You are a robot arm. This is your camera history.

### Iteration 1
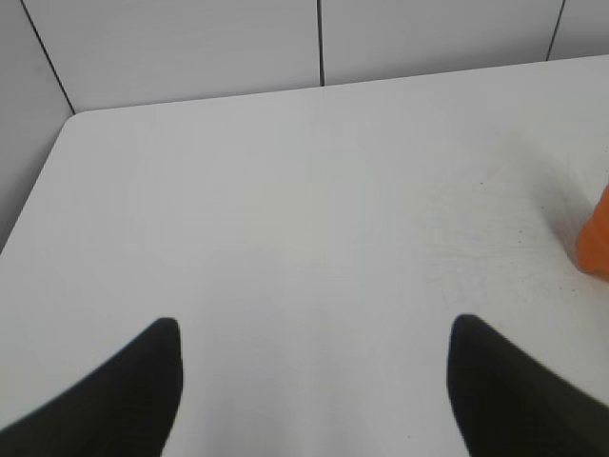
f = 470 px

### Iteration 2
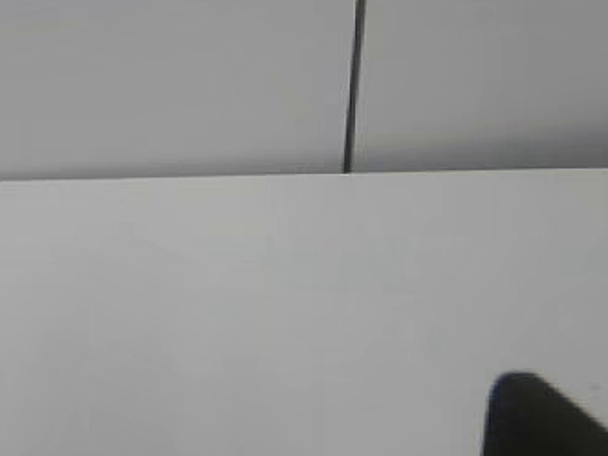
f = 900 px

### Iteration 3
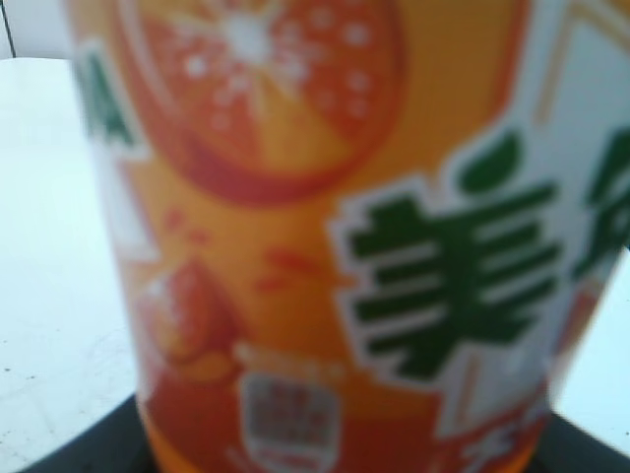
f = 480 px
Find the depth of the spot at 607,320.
approximately 251 millimeters
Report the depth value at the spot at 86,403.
approximately 198 millimeters
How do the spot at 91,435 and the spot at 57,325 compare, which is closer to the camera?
the spot at 91,435
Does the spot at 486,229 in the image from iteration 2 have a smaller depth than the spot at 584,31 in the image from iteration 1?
yes
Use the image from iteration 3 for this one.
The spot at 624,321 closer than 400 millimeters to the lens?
yes
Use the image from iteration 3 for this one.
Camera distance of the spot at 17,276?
approximately 261 millimeters
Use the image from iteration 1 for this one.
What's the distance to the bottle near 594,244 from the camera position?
approximately 446 millimeters
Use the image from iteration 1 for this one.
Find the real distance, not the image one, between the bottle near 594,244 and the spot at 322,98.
approximately 430 millimeters
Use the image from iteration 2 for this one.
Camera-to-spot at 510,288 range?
approximately 555 millimeters
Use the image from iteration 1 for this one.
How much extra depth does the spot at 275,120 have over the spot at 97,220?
approximately 129 millimeters
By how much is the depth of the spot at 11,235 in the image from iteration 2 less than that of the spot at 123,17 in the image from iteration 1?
95 millimeters
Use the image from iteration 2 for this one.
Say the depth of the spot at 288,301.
approximately 539 millimeters
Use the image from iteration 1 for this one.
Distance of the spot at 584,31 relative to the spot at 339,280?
approximately 634 millimeters
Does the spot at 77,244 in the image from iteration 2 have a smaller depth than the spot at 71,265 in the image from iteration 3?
no
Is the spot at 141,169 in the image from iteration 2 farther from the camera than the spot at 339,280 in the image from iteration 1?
yes
